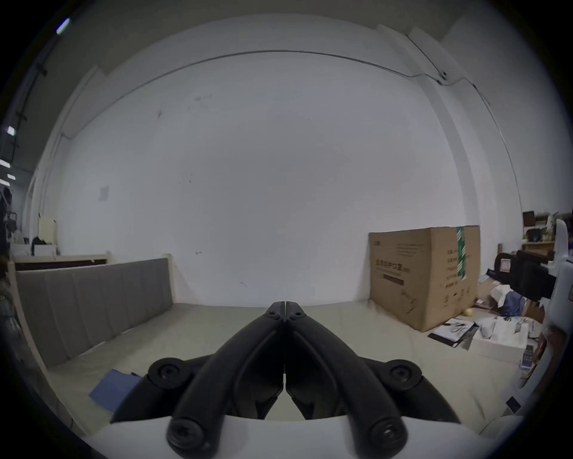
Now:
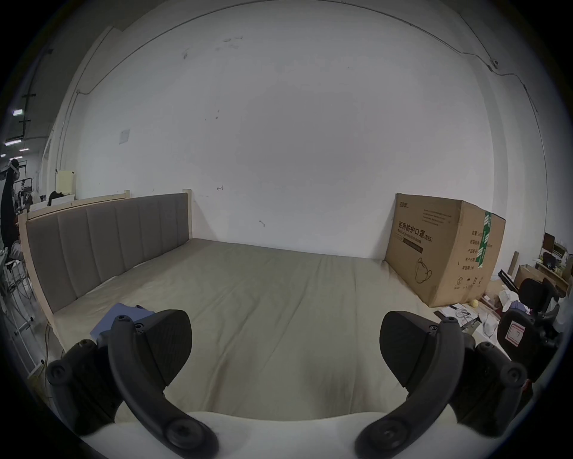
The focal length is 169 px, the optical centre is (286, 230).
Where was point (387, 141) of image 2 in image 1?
[352, 186]
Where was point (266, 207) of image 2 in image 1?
[246, 268]
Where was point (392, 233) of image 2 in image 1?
[372, 272]
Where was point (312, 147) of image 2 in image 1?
[282, 205]
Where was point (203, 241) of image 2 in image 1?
[187, 305]
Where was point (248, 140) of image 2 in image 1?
[222, 203]
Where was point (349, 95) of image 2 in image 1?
[311, 148]
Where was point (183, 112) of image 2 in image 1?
[159, 174]
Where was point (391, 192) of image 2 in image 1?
[364, 233]
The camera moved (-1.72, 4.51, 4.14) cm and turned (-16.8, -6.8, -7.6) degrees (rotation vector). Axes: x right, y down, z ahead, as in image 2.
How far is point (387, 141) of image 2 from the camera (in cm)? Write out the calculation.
In image 1: (352, 186)
Lens distortion: too large to triangulate
Depth by eye ≈ 95.4 cm
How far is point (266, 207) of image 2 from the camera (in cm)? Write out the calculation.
In image 1: (246, 268)
Lens distortion: small
Corrected for the turn = (246, 268) rotated by (16.8, 6.8, 7.6) degrees = (266, 214)
Parallax in y = 214 − 207 = 7 px, too small to triangulate
Depth by eye ≈ 114.8 cm
